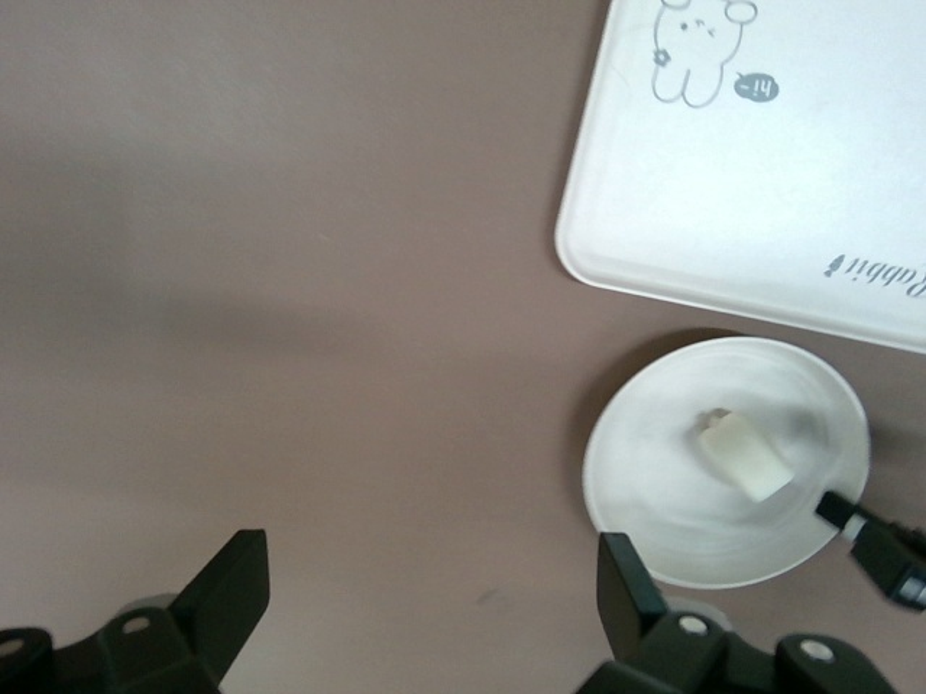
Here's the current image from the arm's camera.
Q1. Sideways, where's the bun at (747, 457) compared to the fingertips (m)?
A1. right by 0.207 meters

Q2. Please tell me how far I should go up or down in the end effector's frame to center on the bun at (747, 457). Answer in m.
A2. down by 0.031 meters

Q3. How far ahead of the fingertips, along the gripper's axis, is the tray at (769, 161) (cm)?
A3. 21.1 centimeters

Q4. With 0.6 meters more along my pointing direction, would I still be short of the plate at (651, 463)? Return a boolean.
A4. false

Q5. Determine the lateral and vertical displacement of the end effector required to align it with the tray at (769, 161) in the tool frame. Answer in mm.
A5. right by 204 millimeters, then up by 169 millimeters

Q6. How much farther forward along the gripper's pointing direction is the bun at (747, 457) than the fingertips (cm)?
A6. 22.8 centimeters

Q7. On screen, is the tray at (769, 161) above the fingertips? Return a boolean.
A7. true

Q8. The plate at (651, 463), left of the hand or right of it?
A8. right

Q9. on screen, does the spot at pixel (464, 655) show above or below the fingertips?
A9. below

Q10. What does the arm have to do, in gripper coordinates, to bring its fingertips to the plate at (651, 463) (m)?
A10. right by 0.150 meters, then down by 0.045 meters, then forward by 0.260 meters

